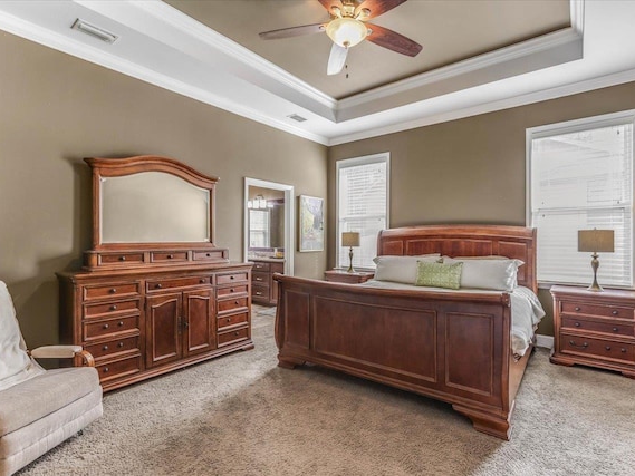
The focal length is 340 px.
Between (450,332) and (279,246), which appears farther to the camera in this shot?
(279,246)

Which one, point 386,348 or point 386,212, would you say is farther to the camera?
point 386,212

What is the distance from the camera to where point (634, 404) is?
262 cm

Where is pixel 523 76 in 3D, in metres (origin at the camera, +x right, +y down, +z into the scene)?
(2.26, -1.77, 3.67)

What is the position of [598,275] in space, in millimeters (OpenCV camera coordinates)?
(3121, 420, 3704)

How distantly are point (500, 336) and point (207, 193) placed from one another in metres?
3.43

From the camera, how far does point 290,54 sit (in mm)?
3795

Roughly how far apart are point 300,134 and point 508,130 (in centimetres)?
303

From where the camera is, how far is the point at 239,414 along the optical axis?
8.45 feet

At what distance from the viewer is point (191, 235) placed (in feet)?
13.1

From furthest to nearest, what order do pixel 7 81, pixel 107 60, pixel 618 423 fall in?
pixel 107 60 > pixel 7 81 > pixel 618 423

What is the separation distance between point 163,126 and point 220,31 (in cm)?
120

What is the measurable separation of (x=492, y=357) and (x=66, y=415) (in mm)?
2747

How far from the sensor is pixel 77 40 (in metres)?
3.14

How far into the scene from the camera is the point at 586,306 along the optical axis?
3337mm

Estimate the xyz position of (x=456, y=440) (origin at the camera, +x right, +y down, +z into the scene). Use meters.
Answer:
(0.90, 1.31, 2.19)

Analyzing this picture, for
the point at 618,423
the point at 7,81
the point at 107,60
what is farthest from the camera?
the point at 107,60

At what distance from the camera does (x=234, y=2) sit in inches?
117

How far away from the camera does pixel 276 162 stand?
5.22 m

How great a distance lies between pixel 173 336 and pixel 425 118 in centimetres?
434

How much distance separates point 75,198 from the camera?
3217 mm

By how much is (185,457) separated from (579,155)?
4774 mm

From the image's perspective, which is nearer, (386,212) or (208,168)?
(208,168)
